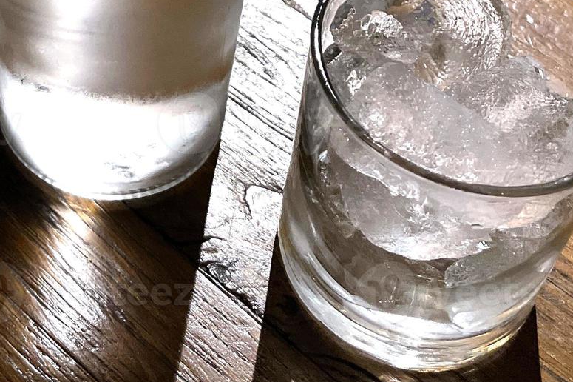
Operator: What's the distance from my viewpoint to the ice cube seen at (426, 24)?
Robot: 399mm
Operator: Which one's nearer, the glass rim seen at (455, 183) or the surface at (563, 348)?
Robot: the glass rim seen at (455, 183)
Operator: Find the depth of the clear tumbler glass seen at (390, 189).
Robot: 366mm
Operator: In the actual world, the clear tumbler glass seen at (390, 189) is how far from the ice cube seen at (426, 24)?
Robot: 53mm
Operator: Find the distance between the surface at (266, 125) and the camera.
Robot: 449mm
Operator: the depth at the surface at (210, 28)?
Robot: 397mm
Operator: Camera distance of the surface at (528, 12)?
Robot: 420mm
